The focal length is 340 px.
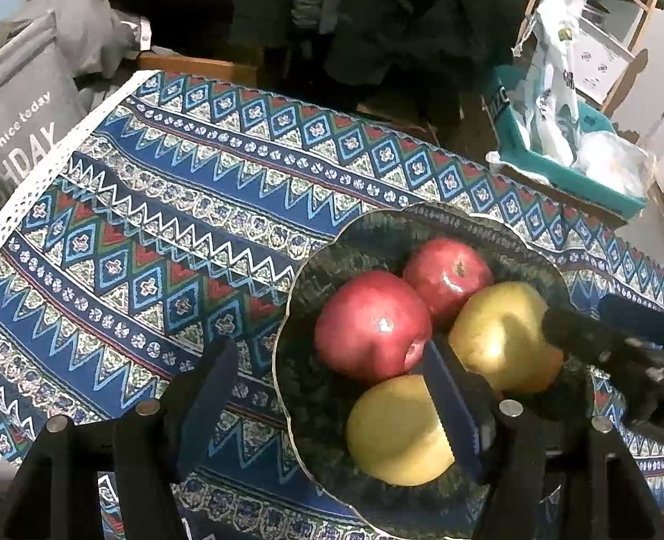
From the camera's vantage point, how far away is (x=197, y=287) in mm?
243

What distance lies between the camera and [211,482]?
171 millimetres

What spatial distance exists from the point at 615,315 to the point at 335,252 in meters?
0.191

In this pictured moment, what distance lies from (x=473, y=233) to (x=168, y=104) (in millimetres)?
332

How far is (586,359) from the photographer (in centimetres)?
9.9

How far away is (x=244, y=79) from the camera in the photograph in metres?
0.618

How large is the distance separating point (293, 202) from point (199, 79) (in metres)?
0.200

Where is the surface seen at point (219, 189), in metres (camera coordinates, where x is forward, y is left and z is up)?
(0.282, 0.100, 0.071)

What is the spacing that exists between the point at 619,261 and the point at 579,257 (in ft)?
0.323

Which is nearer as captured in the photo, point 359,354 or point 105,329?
point 359,354

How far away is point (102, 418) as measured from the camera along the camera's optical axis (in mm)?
173

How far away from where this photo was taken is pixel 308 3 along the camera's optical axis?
0.388 m

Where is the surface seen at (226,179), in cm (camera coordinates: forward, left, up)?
(28.7, 9.6, 8.1)

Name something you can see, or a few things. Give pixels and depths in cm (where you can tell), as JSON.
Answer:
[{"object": "dark scalloped bowl", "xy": [307, 277], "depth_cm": 21.5}, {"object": "grey bag", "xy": [15, 122]}, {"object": "green pear", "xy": [500, 336], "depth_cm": 15.8}, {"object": "yellow pear", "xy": [395, 429], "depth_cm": 15.5}]

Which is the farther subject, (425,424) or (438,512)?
(438,512)

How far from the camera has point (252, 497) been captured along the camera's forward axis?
17.2 centimetres

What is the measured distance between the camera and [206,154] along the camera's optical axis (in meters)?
0.294

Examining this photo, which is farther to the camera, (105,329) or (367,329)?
(105,329)
